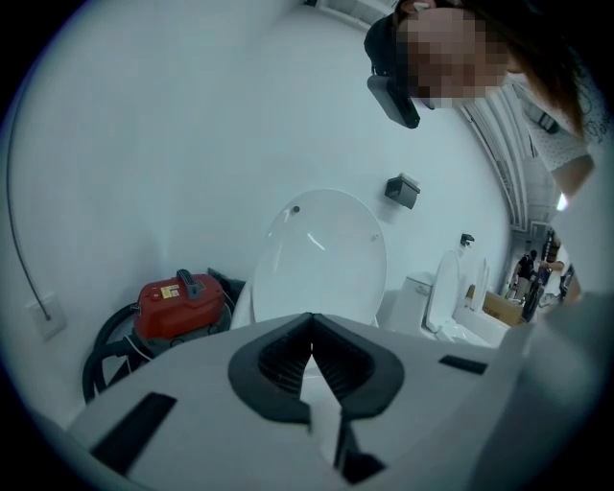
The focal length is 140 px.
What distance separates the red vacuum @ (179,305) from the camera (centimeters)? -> 30.0 centimeters from the camera.
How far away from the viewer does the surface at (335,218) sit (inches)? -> About 15.0 inches.
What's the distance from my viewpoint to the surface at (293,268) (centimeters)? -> Roughly 34.3 centimeters from the viewpoint.
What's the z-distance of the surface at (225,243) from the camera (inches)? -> It's about 24.8 inches away.
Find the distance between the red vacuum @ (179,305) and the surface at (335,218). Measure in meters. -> Looks like 0.490 meters.
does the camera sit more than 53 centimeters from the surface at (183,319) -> No.
